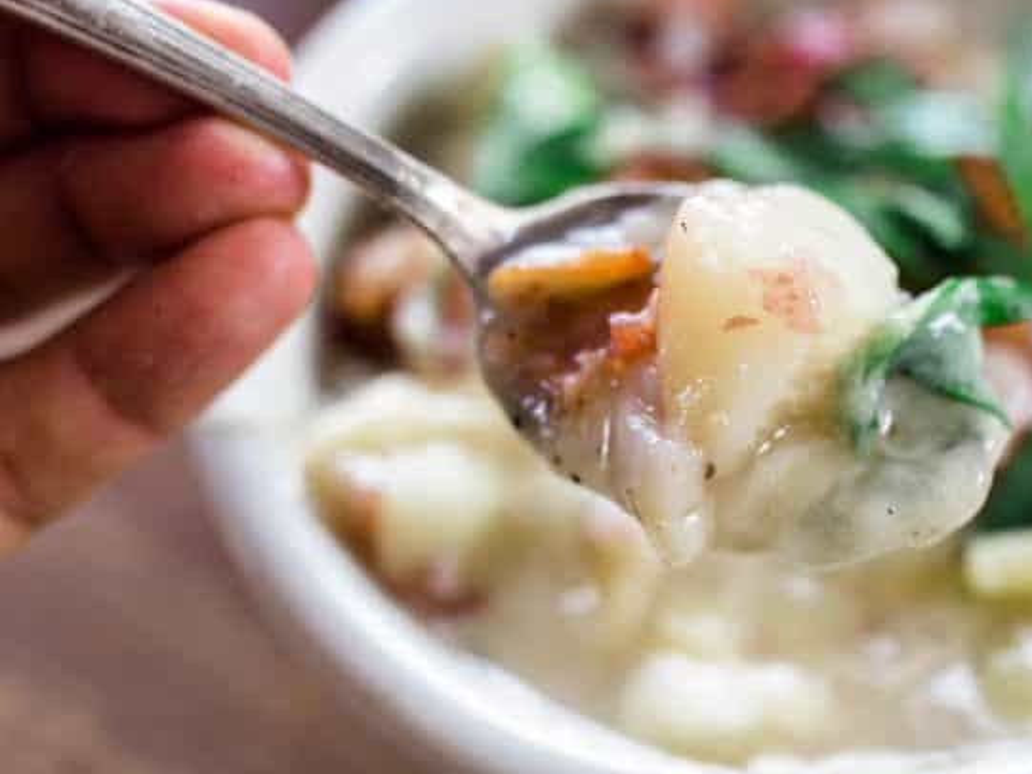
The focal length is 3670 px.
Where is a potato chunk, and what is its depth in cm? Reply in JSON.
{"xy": [762, 313], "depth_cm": 32.4}
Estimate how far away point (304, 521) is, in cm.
36.7
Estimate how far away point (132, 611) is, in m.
0.42
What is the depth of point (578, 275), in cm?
34.3
